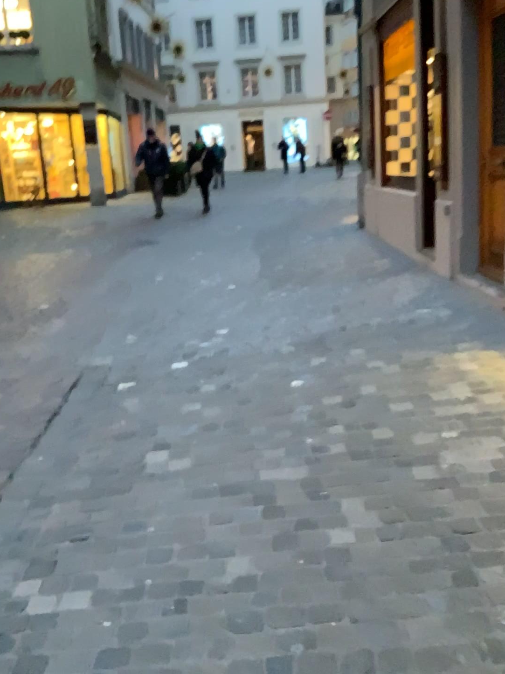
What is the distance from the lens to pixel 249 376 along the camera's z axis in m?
4.20

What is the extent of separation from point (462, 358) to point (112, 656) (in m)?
2.73

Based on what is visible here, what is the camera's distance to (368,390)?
3.79 meters

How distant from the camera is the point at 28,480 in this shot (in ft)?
10.2

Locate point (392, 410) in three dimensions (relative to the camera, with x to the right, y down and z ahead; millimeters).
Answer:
(654, 346, 3489)

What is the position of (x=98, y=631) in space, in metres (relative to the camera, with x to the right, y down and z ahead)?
(-0.43, 0.82, 2.10)

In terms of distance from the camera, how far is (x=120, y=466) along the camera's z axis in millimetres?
3171

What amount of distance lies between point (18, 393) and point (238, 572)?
2247 mm

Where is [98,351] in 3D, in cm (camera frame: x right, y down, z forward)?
(-99, 9, 485)

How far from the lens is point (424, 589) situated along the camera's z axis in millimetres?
2137

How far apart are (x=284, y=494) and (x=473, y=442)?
2.80ft

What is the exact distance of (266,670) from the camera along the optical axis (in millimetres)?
1884

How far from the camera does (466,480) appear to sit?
9.01ft

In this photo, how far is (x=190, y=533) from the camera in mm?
2577

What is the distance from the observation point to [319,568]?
2.29 metres
